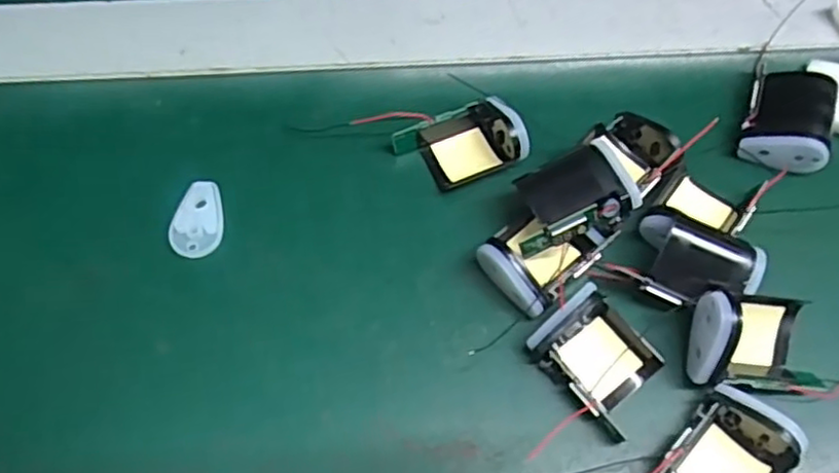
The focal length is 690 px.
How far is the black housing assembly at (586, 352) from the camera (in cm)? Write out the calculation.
Opposite edges: (526, 340), (625, 440)
Physical span ≈ 5.5 cm
Span in pixels = sqrt((625 - 526)^2 + (440 - 340)^2) = 141 px
Distance from the camera = focal length * physical span / span in pixels = 690 * 5.5 / 141 = 26.9 cm
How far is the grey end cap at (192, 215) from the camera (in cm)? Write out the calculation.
Opposite edges: (216, 183), (184, 257)
Physical span ≈ 3.5 cm
Span in pixels = sqrt((216 - 184)^2 + (257 - 183)^2) = 81 px
Distance from the camera = focal length * physical span / span in pixels = 690 * 3.5 / 81 = 29.8 cm
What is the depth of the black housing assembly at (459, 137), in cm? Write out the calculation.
Opposite edges: (394, 154), (512, 107)
Physical span ≈ 5.6 cm
Span in pixels = sqrt((512 - 394)^2 + (154 - 107)^2) = 127 px
Distance from the camera = focal length * physical span / span in pixels = 690 * 5.6 / 127 = 30.4 cm
